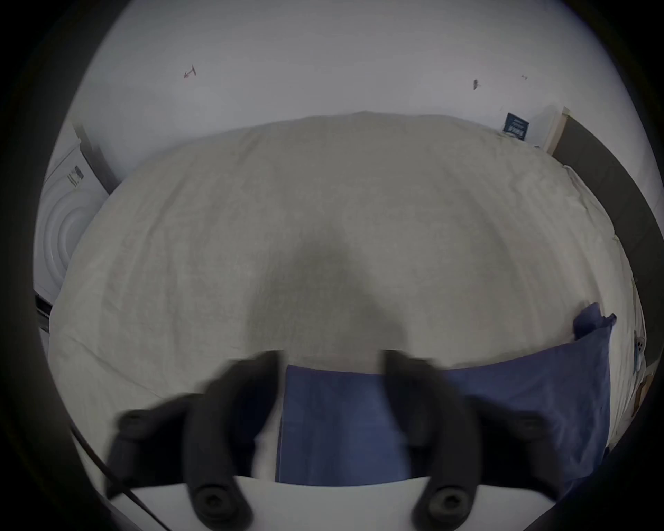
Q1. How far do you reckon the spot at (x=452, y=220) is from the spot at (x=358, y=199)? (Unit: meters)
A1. Straight line: 0.121 m.

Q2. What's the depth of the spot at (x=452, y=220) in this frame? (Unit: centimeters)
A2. Its depth is about 20.9 cm.

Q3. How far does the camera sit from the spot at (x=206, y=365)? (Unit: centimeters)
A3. Roughly 13.0 cm from the viewpoint.

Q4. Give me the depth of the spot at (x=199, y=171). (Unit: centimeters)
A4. Maybe 31.4 cm.

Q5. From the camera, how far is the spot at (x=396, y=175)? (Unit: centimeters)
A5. About 26.1 cm.

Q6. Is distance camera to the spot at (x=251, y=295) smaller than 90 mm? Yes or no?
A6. no

